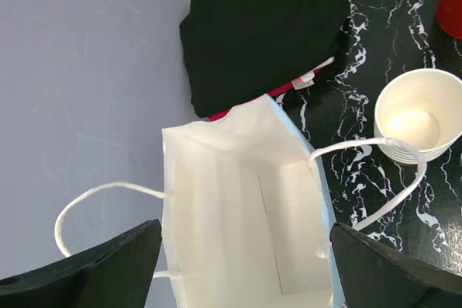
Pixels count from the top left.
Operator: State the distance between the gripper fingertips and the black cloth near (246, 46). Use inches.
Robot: 17.2
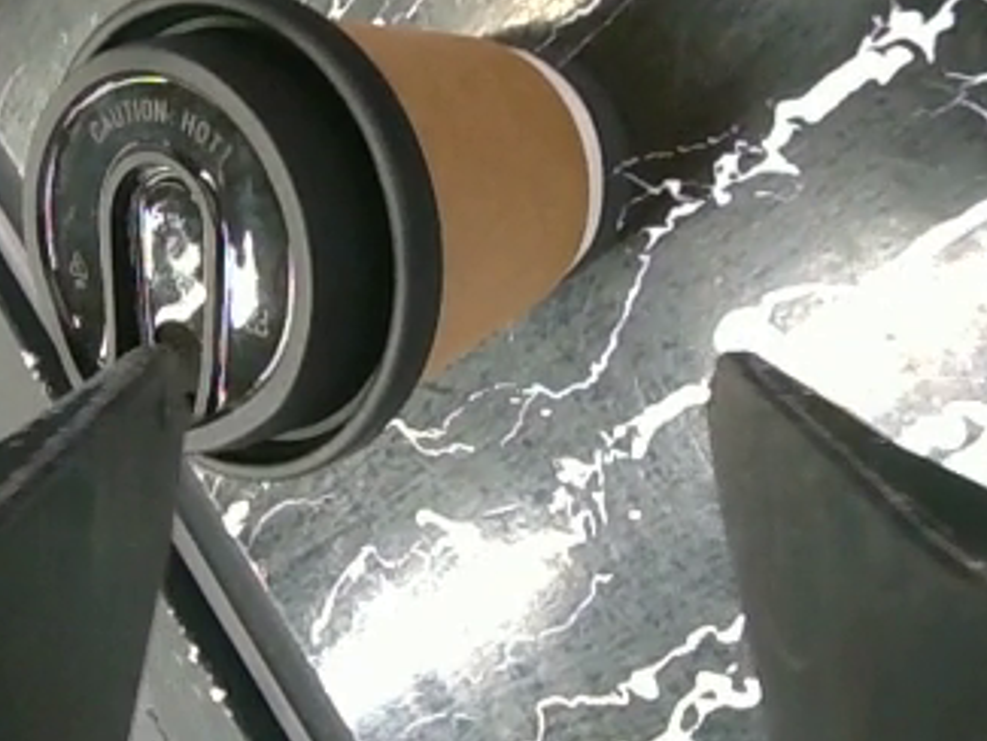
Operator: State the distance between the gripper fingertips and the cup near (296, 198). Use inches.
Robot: 1.8
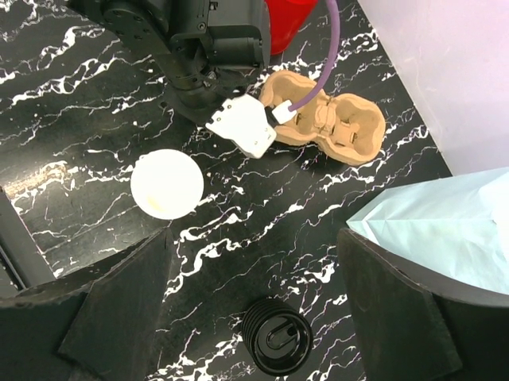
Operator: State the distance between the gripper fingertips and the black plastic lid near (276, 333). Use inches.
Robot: 13.3
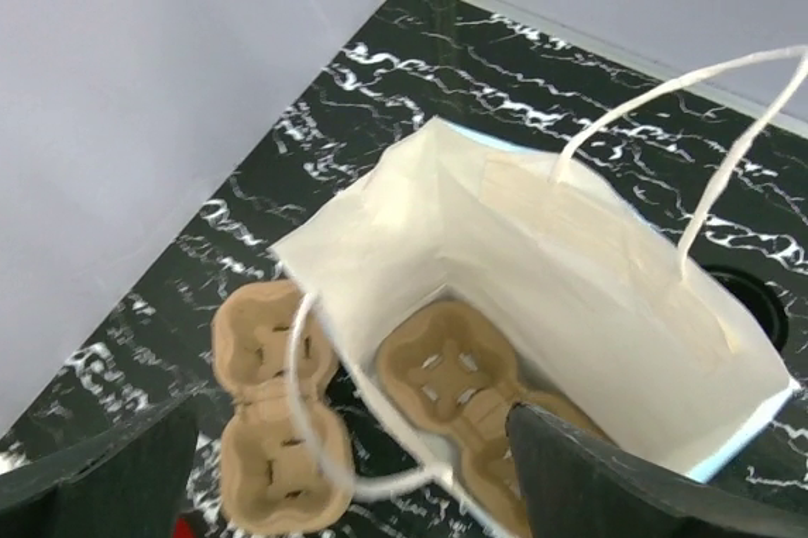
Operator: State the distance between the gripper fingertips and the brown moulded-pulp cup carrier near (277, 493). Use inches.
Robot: 13.8
